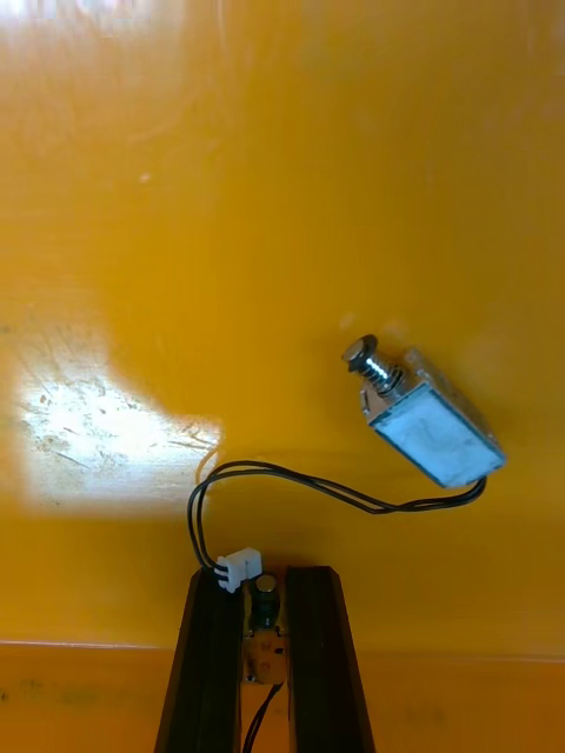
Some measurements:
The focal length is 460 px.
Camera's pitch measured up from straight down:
33 degrees
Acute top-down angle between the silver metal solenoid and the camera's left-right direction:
41 degrees
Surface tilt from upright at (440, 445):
87 degrees
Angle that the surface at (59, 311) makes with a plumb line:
90 degrees
